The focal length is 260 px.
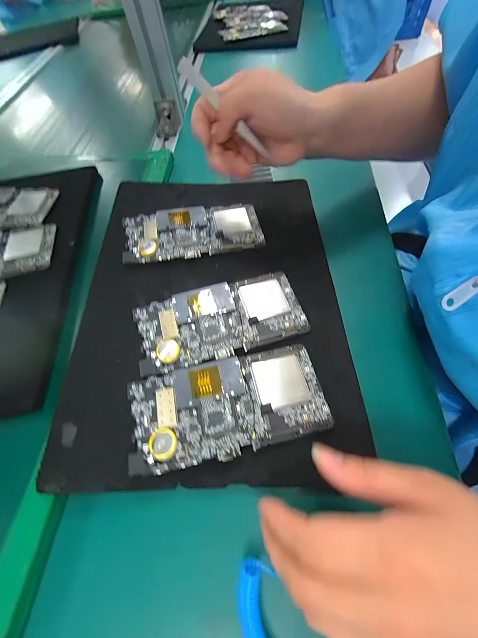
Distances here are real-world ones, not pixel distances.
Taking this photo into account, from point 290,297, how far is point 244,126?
16.3 cm

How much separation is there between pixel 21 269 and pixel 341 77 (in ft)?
3.692

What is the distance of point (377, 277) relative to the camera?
31.1 cm

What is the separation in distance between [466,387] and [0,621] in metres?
0.333

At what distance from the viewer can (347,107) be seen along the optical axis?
24.0 centimetres

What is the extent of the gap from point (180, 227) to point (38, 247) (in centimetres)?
16.0

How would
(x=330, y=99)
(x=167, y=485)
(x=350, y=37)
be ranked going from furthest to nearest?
(x=350, y=37) > (x=330, y=99) > (x=167, y=485)

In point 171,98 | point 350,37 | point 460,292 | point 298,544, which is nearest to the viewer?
point 298,544

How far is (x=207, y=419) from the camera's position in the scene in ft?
0.686

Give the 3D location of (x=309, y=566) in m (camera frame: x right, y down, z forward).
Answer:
(0.035, 0.124, 0.133)

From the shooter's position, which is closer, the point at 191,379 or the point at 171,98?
the point at 191,379

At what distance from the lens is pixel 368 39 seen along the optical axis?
837mm

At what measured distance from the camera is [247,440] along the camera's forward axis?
0.662 ft

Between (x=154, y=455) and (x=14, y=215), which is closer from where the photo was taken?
(x=154, y=455)

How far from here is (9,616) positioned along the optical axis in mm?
164

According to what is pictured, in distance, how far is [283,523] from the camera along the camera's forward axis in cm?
15.0

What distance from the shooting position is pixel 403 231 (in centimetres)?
33.7

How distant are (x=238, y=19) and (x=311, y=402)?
896mm

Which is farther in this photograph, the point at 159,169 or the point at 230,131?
the point at 159,169

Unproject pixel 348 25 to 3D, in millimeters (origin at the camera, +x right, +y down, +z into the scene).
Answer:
(328, -879, 793)

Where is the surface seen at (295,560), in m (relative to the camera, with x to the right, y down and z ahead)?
(0.030, 0.126, 0.138)

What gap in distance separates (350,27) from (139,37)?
0.802m

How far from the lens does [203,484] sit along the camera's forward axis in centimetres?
19.8
